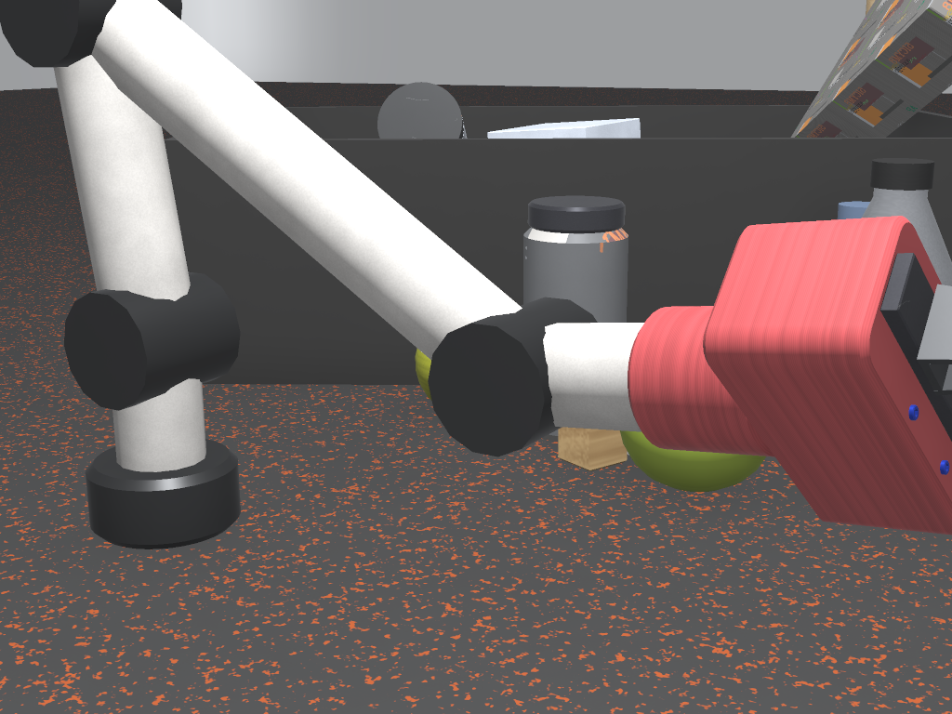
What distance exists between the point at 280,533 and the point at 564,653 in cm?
18.1

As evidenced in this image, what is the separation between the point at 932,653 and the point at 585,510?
197mm

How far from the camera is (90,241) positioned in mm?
583

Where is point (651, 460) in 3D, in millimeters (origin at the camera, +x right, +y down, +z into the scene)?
(91, 54, 645)

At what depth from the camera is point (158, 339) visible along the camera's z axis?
571 mm

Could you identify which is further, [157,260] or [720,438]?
[157,260]

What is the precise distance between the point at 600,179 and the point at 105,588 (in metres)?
0.43

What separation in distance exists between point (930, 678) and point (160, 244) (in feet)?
1.25

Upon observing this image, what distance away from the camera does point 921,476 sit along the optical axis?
41.5 centimetres

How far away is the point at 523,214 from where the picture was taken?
0.84 metres

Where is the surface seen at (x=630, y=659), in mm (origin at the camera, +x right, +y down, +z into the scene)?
(61, 119, 489)

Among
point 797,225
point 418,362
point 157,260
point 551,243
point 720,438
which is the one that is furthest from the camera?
point 418,362

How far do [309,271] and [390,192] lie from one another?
7.9 cm

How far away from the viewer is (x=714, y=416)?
1.463 feet

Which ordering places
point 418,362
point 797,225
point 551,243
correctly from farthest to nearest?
point 418,362
point 551,243
point 797,225

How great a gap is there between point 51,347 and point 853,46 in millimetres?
733

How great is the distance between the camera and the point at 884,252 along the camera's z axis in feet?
1.26

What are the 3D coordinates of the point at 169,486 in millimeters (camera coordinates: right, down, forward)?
(-144, 61, 587)

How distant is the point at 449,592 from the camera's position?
1.798 ft

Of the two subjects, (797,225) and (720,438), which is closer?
(797,225)

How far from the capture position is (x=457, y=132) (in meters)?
0.90

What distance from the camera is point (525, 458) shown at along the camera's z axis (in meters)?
0.72

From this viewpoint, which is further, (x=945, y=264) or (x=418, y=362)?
(x=418, y=362)
